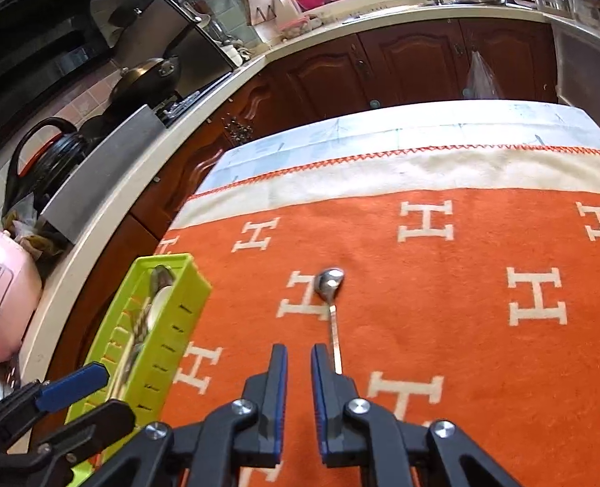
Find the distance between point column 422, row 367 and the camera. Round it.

about 15 centimeters

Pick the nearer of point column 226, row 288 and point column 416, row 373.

point column 416, row 373

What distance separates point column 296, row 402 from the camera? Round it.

about 16 centimeters

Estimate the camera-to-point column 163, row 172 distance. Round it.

about 52 centimeters

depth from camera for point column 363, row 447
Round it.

about 6 centimeters

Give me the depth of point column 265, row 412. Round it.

about 7 centimeters

